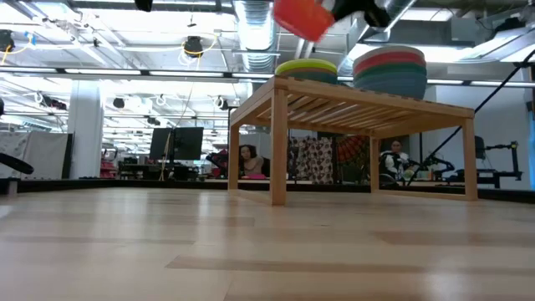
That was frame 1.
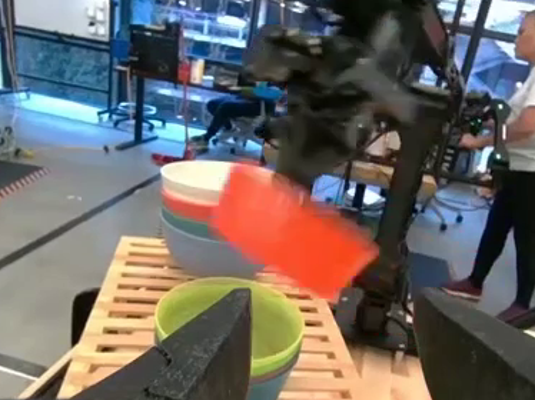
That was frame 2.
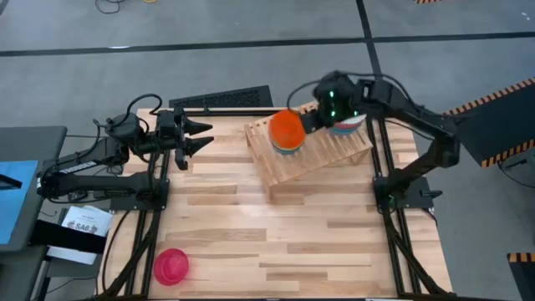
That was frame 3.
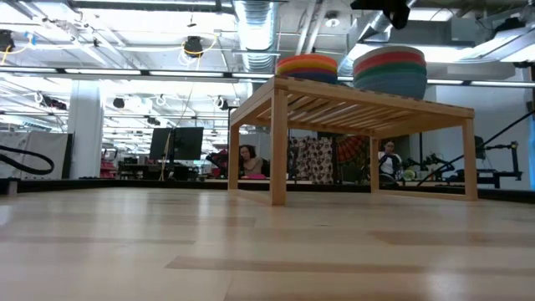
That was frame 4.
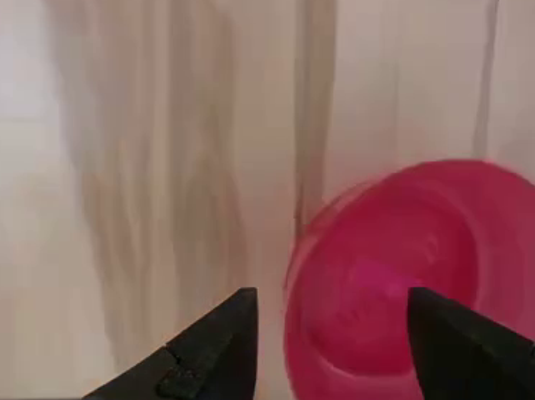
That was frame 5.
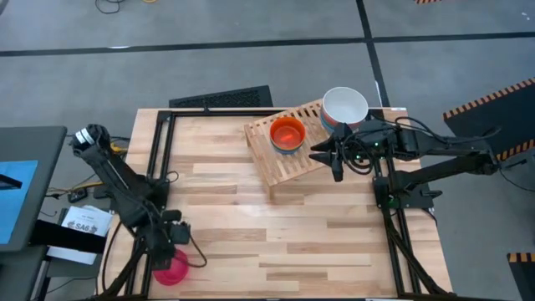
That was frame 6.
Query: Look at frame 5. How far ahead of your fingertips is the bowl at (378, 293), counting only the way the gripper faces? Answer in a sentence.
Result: Counting only the direction the gripper points, the bowl at (378, 293) is ahead of the jaw tips by 10.6 centimeters.
